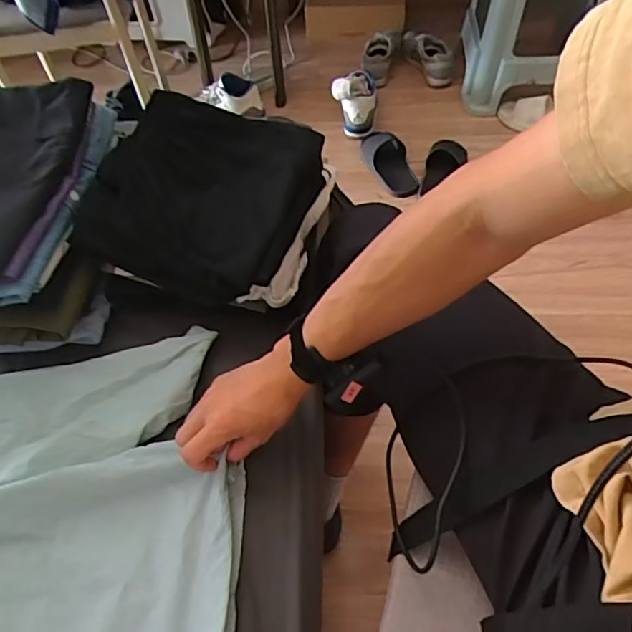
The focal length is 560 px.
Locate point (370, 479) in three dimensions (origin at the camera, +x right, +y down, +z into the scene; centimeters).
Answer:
(9.9, 29.5, 100.1)

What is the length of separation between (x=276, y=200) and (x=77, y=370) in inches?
12.52

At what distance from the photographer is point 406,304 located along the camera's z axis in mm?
452

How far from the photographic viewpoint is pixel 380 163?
4.938 feet

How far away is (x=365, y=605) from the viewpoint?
877 mm

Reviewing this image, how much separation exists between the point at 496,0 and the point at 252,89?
68.8cm

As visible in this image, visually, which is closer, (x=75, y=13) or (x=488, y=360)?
(x=488, y=360)

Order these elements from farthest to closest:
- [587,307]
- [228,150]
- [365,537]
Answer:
[587,307] > [365,537] > [228,150]

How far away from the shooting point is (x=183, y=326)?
0.69m

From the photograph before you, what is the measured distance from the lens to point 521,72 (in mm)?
1482

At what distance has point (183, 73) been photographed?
1914 millimetres

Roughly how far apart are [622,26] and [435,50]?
59.93 inches

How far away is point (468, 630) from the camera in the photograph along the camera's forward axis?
20.14 inches

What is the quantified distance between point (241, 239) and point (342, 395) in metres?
0.22

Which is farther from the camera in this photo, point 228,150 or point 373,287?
point 228,150

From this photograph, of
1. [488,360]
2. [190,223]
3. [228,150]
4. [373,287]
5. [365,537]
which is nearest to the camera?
[373,287]

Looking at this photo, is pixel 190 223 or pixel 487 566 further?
pixel 190 223

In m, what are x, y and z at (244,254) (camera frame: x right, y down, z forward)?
(-0.081, -0.070, 0.632)

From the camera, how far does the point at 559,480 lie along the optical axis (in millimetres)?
399

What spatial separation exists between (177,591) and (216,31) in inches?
77.46

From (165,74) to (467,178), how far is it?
176.0 centimetres

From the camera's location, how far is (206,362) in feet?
2.19

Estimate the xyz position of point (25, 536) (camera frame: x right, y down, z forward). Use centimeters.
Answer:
(-29.6, 22.4, 56.5)
